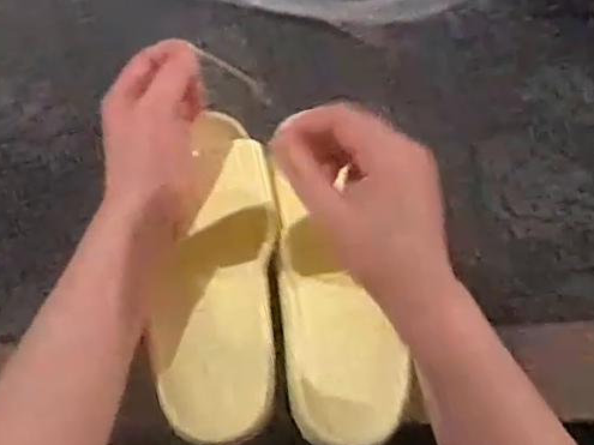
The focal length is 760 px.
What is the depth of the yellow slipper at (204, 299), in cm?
53.6
